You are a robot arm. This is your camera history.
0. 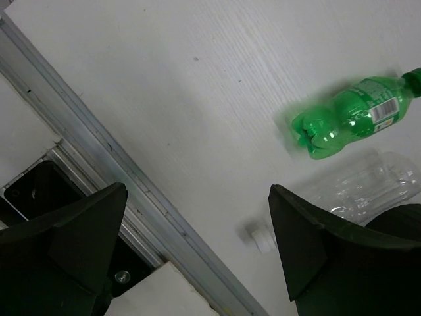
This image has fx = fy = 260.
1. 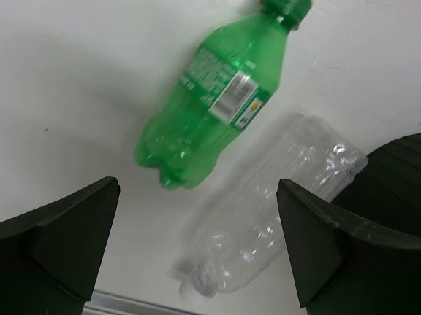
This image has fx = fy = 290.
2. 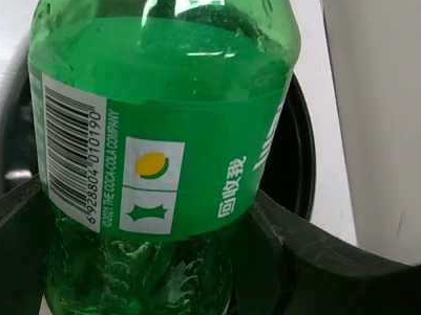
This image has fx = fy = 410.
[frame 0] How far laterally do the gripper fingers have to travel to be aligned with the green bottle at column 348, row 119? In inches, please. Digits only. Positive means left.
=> -6.2
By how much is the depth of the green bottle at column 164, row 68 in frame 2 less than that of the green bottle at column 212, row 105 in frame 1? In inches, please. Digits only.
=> 4.3
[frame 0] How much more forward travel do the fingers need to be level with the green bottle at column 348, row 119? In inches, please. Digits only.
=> 5.0
